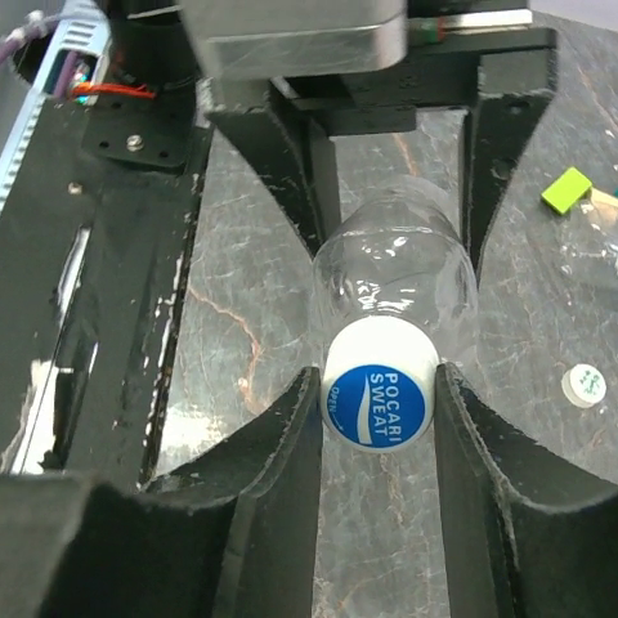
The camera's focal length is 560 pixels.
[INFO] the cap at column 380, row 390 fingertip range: 3cm
